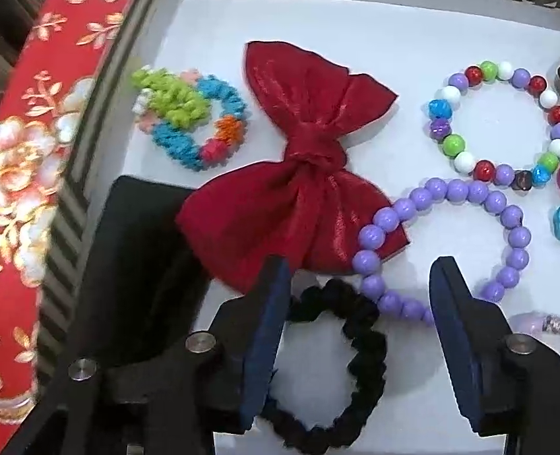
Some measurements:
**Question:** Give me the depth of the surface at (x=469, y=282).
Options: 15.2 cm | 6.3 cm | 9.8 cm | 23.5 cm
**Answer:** 15.2 cm

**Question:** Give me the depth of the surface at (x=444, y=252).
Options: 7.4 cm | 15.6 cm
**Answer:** 15.6 cm

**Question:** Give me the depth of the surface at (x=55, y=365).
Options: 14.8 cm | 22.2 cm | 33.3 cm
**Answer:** 14.8 cm

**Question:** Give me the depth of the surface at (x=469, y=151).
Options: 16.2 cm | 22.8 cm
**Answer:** 16.2 cm

